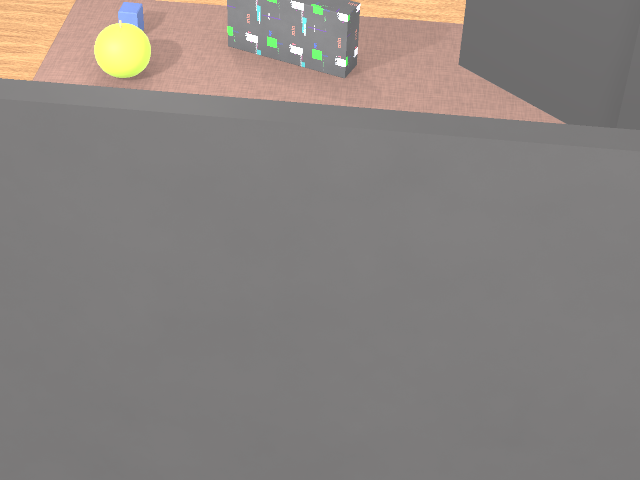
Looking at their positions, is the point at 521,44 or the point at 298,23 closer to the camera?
the point at 521,44

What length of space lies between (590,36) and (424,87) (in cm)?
30.7

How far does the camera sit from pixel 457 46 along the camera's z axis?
159.9cm

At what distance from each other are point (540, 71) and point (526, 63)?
20 millimetres

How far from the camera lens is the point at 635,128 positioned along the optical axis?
122.2cm

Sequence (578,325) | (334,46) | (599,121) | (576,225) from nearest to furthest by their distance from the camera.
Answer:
(576,225) → (578,325) → (599,121) → (334,46)

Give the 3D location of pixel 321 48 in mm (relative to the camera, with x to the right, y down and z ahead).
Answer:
(2, -243, 1516)

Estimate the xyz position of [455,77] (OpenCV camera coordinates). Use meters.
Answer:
(0.175, -0.209, 1.538)

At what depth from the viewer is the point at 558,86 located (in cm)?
131.3

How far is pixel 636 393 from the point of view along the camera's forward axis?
725 millimetres

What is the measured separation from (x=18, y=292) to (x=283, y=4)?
2.807 ft

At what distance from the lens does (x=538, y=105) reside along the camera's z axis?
134.8 centimetres

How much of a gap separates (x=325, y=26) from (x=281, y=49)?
0.079 metres

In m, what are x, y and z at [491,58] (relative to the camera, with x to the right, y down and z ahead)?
(0.197, -0.209, 1.373)

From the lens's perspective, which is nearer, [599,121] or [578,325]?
[578,325]

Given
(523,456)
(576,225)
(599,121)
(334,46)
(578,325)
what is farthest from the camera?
(334,46)

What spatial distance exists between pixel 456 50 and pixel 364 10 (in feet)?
6.192

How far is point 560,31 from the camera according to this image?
1278 mm

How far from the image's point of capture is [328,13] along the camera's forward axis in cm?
148.0

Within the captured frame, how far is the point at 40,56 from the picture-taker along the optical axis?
10.447ft

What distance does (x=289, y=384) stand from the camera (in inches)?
29.57

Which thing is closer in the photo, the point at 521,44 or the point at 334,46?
the point at 521,44

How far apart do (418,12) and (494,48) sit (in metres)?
2.118
